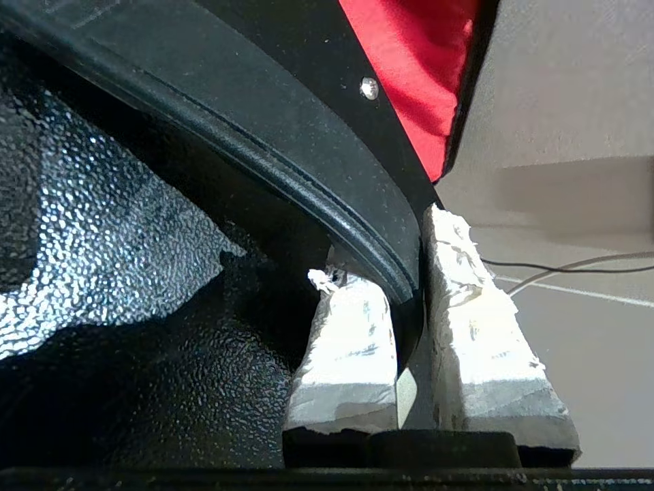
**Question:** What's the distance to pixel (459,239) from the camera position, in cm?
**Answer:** 11.2cm

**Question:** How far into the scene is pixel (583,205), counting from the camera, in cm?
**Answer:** 37.9cm

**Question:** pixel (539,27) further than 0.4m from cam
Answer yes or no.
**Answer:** No

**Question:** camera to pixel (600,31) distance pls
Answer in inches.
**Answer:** 8.5in

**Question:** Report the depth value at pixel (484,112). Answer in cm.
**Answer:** 31.0cm

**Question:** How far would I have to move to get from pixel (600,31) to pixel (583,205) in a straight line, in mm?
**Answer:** 201mm

